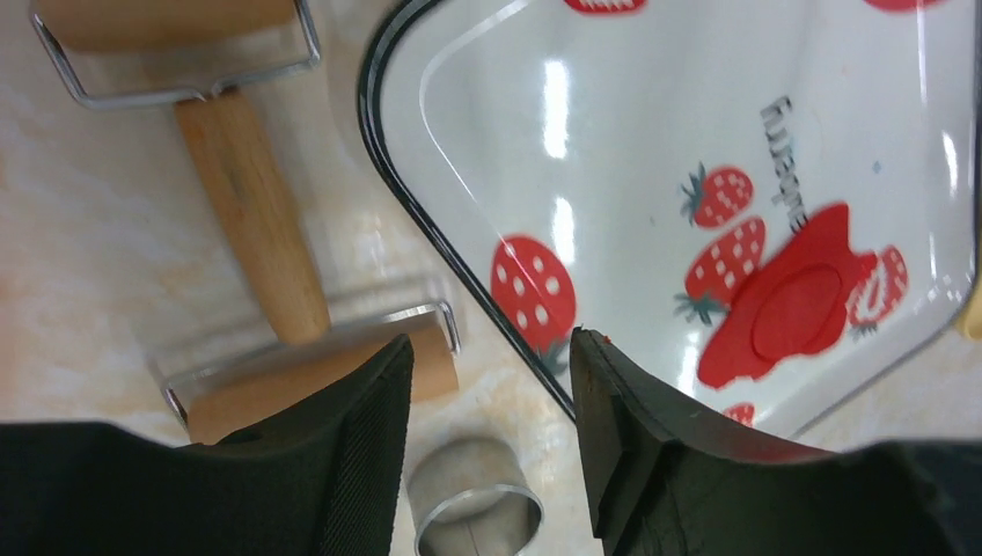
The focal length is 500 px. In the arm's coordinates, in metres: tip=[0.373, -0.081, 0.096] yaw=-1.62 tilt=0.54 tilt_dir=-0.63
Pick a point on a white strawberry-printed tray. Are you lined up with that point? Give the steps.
White strawberry-printed tray: pixel (676, 168)
Where the gripper would land: (445, 253)
Offset right in the image ≈ 0.110 m
Offset up in the image ≈ 0.030 m
Image right, in the arm's axes = (cos(yaw), sin(yaw)) = (cos(-1.62), sin(-1.62)) = (-0.049, -0.999)
Image up, in the arm's axes = (-sin(yaw), cos(yaw)) = (0.999, -0.049)
Move = offset right × image right + offset up × image up = 0.110 × (-0.049, -0.999) + 0.030 × (0.999, -0.049) = (0.025, -0.111) m
Target = tip + move = (0.373, -0.081) + (0.025, -0.111) = (0.398, -0.192) m
Distance to move = √(0.025² + (-0.111)²) = 0.114 m
Lined up (within 0.02 m)? 0.114 ≥ 0.02, so no
